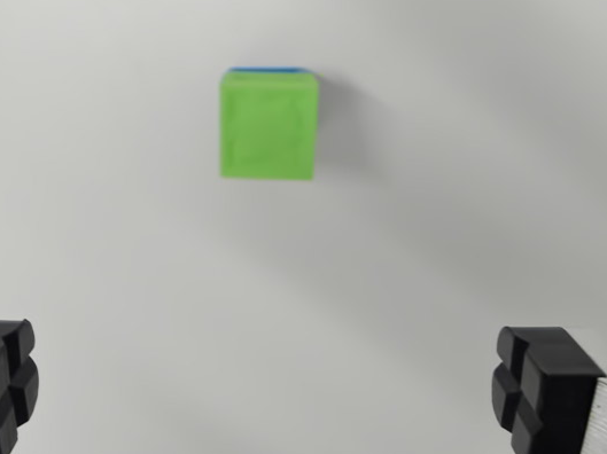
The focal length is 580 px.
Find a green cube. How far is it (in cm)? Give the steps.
Position in the image: (266, 103)
Endpoints: (222, 124), (316, 124)
Size in the image = 316 − 222 = 94 px
Physical size ≈ 5.2 cm
Depth = focal length × physical size ÷ size in the image = 580 × 5.2 ÷ 94 = 32.1 cm
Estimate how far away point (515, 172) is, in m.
0.434
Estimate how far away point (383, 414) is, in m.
0.493
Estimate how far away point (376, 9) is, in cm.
40.1
